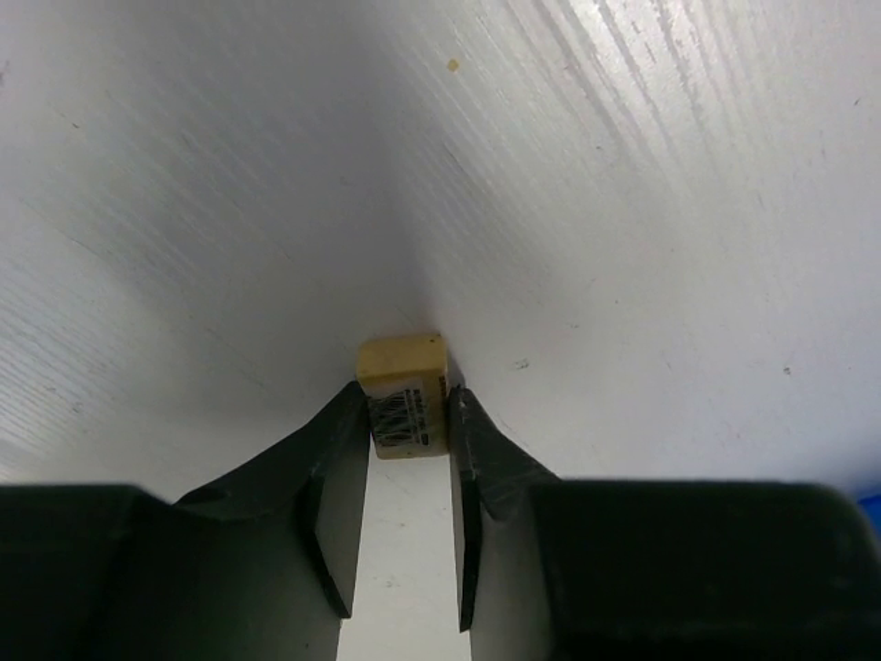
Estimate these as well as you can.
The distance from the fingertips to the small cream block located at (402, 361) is 2 centimetres.
